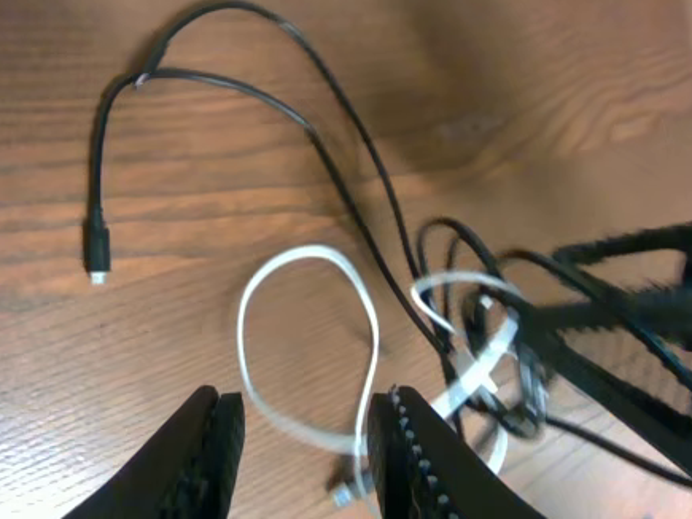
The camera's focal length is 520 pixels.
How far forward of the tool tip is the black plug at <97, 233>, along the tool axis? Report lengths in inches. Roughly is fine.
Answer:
Looks like 6 inches.
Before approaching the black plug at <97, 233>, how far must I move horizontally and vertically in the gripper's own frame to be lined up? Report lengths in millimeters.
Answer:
You'd move 99 millimeters to the left and 35 millimeters down.
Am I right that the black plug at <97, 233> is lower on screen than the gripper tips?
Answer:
No.
